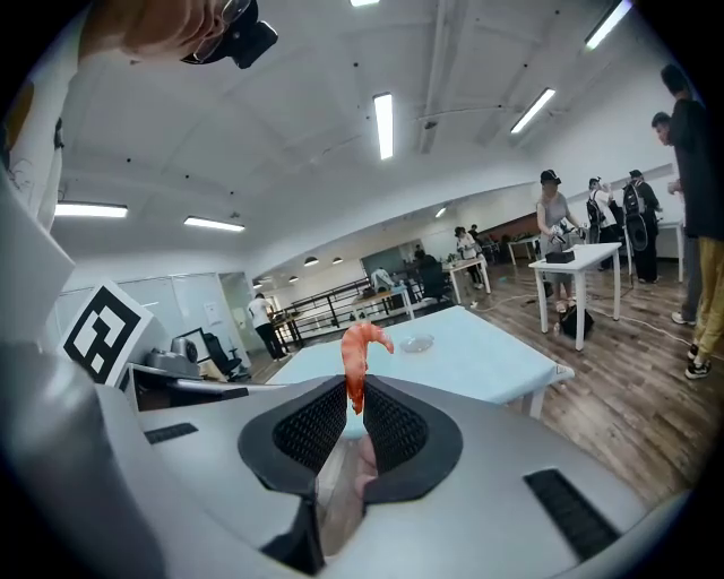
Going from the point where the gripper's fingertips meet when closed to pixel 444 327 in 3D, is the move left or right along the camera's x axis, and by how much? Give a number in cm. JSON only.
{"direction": "right", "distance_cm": 44.8}

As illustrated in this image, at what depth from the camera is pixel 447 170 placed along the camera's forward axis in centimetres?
320.2

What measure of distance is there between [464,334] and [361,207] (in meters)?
3.583

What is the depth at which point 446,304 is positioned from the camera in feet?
10.657

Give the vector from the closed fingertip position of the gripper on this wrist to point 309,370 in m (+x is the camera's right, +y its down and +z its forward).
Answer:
(-0.268, 0.376, 0.752)

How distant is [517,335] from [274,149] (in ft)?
14.448

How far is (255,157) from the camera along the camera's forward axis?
2.237 m

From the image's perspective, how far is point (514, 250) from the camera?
428.2 cm

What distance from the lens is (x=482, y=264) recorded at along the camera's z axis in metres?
3.058

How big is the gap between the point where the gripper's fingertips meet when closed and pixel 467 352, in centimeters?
63.6

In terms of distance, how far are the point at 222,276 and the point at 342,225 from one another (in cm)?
312.1

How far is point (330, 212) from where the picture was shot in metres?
3.692

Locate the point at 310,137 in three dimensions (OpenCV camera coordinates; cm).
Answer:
(-84.0, -260.2, 225.6)

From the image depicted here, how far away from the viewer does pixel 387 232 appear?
5.493 m

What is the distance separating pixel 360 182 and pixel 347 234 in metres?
1.253

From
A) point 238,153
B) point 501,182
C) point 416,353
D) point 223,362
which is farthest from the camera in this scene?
point 501,182

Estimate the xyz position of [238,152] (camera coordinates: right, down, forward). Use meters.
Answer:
(-1.992, -2.273, 1.971)

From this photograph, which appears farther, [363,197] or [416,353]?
[363,197]

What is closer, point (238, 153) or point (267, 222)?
point (238, 153)

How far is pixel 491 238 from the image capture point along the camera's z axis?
15.337 ft

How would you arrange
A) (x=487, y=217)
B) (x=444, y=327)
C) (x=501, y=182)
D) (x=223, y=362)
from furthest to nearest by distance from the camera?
1. (x=487, y=217)
2. (x=501, y=182)
3. (x=223, y=362)
4. (x=444, y=327)

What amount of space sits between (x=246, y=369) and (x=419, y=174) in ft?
18.853

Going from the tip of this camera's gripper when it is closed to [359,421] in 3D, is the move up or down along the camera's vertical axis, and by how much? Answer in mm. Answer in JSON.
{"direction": "down", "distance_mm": 323}

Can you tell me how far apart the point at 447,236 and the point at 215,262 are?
662.9 cm

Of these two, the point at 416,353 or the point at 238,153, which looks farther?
the point at 238,153

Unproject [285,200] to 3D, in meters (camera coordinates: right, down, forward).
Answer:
(-1.822, -2.213, 3.708)

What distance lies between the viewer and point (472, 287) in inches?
149.91
